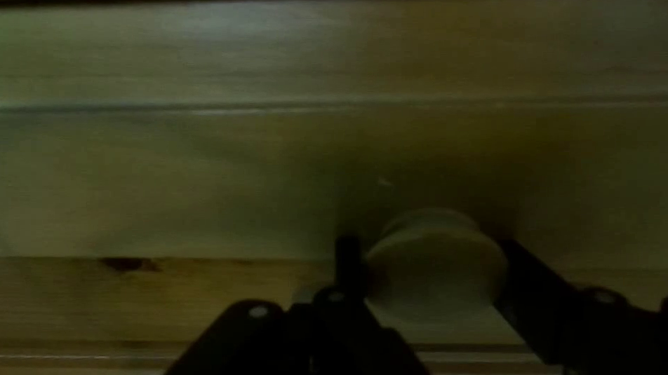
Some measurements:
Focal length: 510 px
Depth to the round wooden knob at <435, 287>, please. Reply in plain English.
About 14.5 cm.

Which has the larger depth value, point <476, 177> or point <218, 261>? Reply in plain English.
It would be point <218, 261>.

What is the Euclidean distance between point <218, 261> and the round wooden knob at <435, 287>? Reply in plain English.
That's roughly 7.1 cm.

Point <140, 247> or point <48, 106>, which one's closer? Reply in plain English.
Point <48, 106> is in front.

